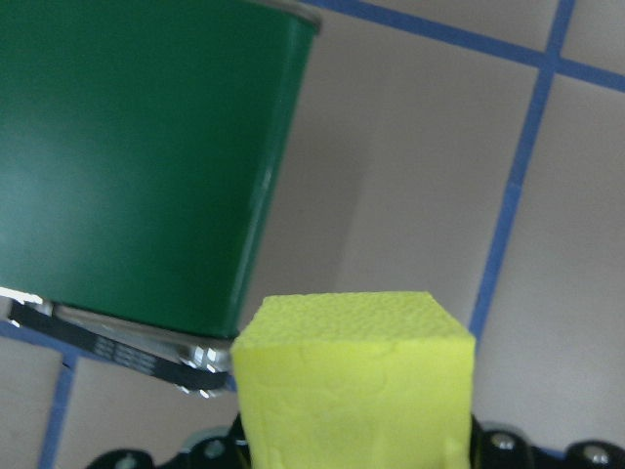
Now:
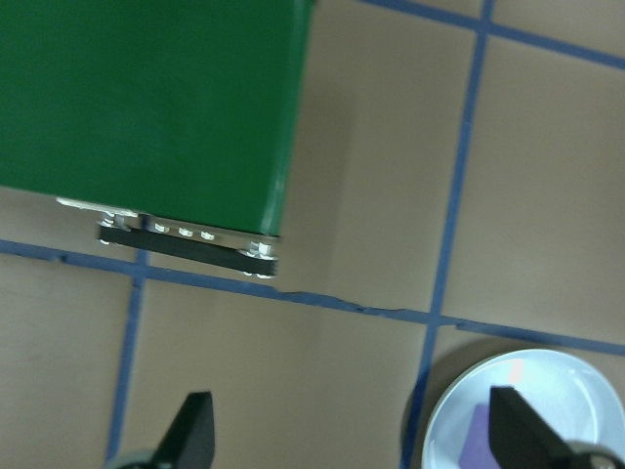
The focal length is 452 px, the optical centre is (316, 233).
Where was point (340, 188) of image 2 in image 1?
[336, 261]
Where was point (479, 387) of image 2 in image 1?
out of view
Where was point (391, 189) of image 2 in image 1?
[404, 267]
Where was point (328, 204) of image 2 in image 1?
[319, 281]
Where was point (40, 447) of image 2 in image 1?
out of view
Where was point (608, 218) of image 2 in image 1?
out of view
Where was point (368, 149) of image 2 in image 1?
[378, 214]
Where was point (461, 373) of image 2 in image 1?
out of view
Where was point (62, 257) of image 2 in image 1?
out of view
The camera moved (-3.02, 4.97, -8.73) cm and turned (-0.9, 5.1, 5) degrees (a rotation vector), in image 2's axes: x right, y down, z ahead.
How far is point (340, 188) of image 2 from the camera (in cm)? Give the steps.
Same point in image 1: (336, 261)
Lens distortion: small
With the camera's turn undone = (336, 261) rotated by (0.9, -5.1, -5) degrees = (298, 254)
Parallax in y = 254 − 188 = 66 px
Pixels from centre = 254 − 233 = 21 px
Depth = (focal length × move down − pixels from centre × move ahead) ÷ parallax = (452 × 4.97 − 21 × (-8.73)) ÷ 66 = (2246.44 − (-183.33)) ÷ 66 = 2429.77 ÷ 66 = 36.8 cm
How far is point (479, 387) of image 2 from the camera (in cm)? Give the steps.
Same point in image 1: out of view, so can't triangulate
Depth by eye ≈ 38.9 cm
